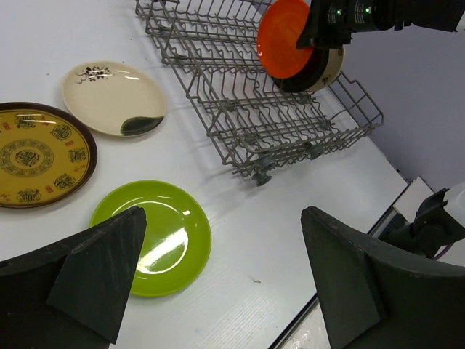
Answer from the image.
**Closer to the gripper's fingertips: the green plate at (176, 246) or the brown patterned plate at (47, 148)?**
The green plate

**Would the cream plate at (110, 96) need to move right or left in this photo to end up aligned with the gripper?**
Right

**Going by the picture alone, is the cream plate at (110, 96) up or down from the green plate at (176, 246)? One word.**
Up

**Is 200 mm forward too far, in the sense that the gripper's fingertips would go past the cream plate at (110, 96)? (Y/N)**
N

